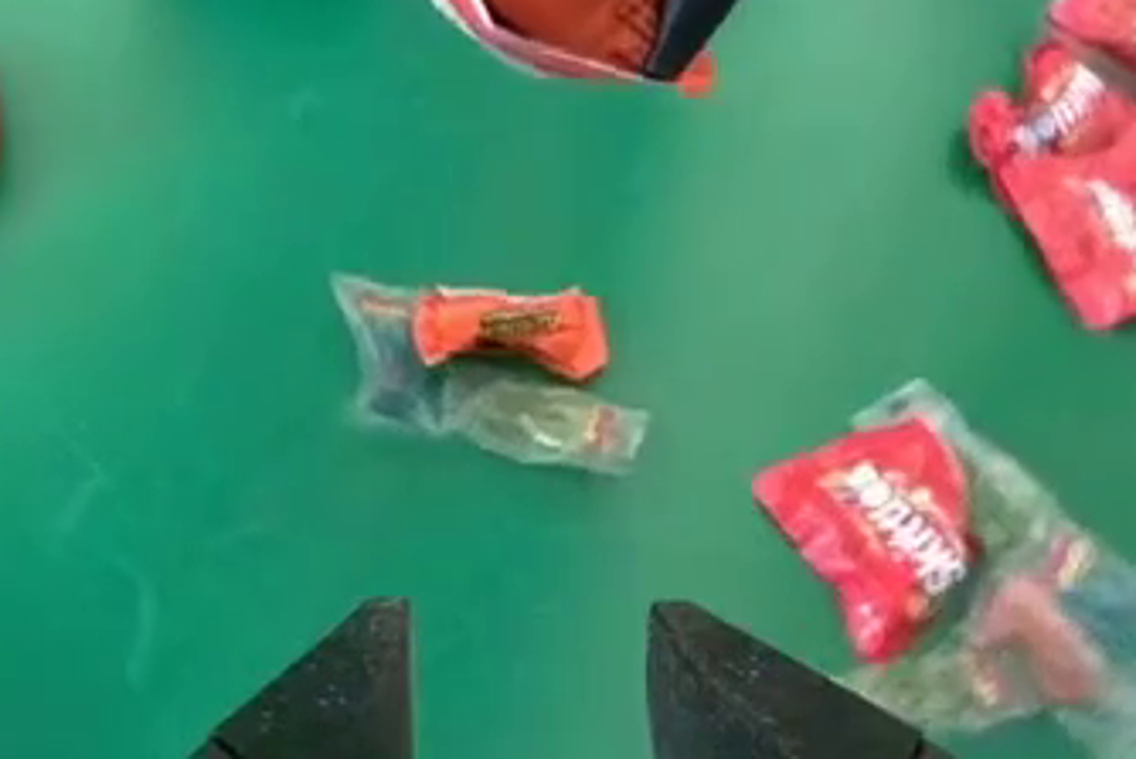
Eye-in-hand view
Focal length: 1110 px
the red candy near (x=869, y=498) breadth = 6.4 cm
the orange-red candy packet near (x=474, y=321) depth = 41.5 cm
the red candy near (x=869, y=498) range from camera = 40.2 cm
